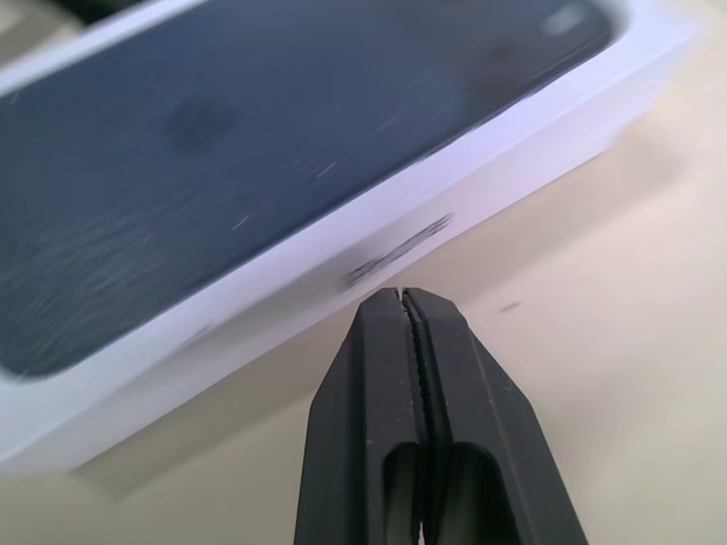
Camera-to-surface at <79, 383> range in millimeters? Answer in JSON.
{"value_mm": 88}
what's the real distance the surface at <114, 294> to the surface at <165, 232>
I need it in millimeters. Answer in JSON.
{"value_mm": 16}
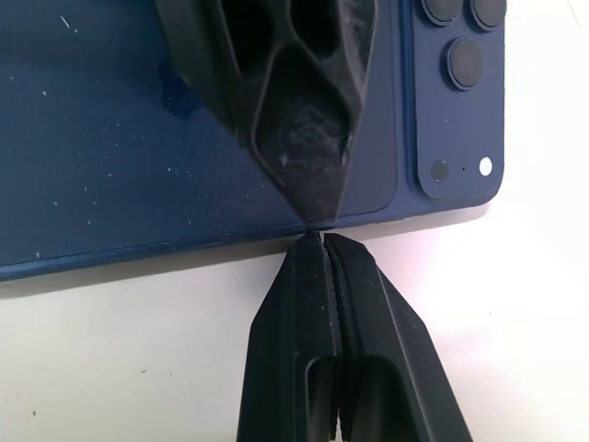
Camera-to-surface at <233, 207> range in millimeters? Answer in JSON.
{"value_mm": 91}
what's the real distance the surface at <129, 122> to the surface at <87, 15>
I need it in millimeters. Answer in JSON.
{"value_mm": 24}
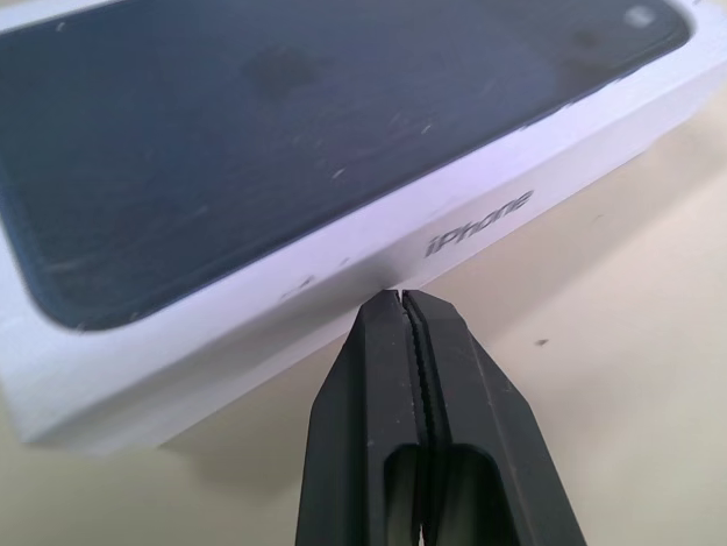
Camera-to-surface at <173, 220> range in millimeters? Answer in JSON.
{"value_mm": 81}
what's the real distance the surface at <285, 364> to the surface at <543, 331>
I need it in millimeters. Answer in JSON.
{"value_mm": 73}
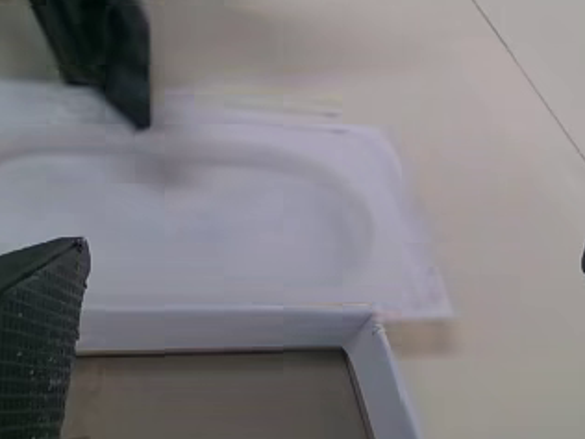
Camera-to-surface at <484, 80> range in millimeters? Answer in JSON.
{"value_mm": 362}
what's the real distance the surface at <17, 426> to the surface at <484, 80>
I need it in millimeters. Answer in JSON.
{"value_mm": 325}
